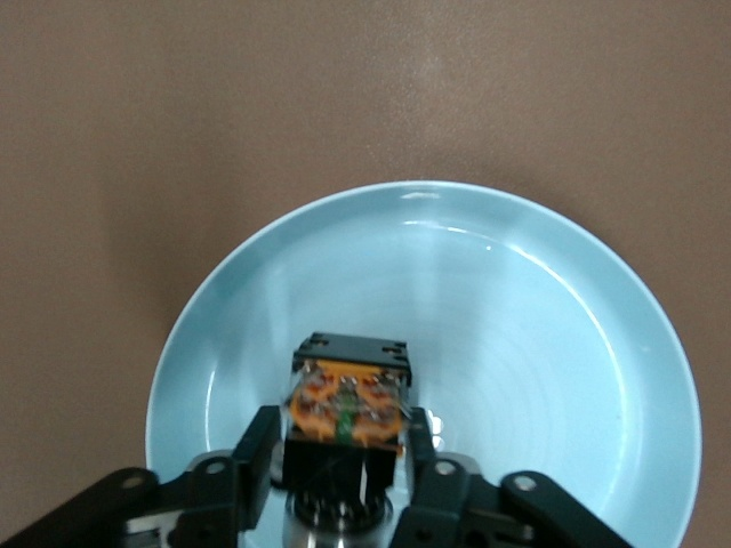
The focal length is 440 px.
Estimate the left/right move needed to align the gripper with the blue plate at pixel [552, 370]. Right 7.6 cm
